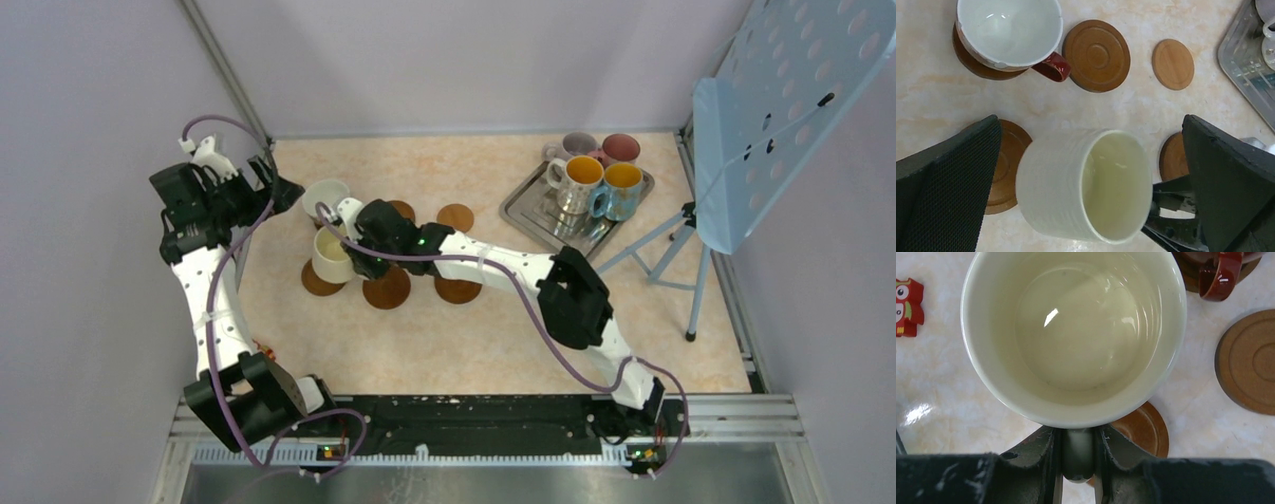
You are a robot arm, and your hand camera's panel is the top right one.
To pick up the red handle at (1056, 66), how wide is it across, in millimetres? 34 millimetres
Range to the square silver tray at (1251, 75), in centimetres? 64.3 centimetres
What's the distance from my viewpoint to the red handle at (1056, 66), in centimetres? 35.3 centimetres
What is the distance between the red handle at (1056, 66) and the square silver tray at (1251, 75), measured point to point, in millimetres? 469 millimetres
